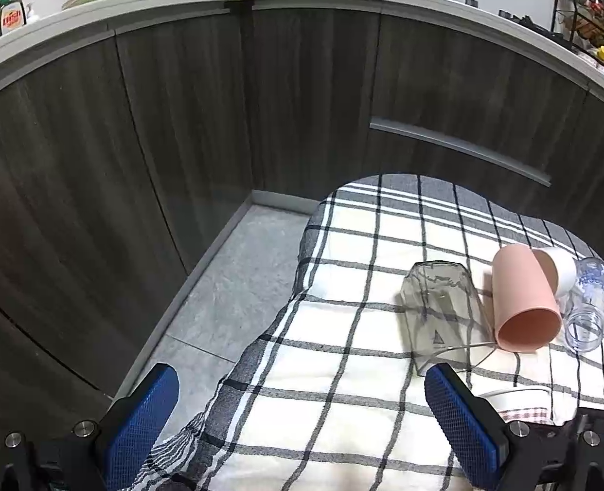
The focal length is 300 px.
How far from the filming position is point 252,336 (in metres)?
0.790

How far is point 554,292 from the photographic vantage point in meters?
0.249

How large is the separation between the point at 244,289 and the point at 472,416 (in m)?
0.871

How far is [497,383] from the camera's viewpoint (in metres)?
0.222

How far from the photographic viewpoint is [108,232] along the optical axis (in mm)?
489

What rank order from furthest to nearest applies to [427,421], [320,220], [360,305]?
[320,220] > [360,305] > [427,421]

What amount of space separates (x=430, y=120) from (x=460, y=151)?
4.90 inches

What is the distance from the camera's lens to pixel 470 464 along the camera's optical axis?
0.059 metres

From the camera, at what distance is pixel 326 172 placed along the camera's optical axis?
972mm

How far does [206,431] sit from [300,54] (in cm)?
86.6

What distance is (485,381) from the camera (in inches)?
8.82

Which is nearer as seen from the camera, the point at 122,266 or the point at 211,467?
the point at 211,467

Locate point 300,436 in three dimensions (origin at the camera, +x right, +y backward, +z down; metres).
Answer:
(-0.001, -0.196, 0.146)

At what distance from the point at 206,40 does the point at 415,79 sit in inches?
21.12

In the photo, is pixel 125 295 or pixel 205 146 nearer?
pixel 125 295

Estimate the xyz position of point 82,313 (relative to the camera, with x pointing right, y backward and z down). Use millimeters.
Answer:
(-418, -445, 116)

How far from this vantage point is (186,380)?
2.246ft

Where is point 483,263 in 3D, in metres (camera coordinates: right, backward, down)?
(0.233, -0.333, 0.018)

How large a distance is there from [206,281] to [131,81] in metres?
0.647

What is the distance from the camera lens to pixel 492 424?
61mm

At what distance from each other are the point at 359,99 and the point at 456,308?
715mm

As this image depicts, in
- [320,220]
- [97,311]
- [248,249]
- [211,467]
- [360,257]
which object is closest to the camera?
[211,467]

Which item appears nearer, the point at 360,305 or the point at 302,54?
the point at 360,305
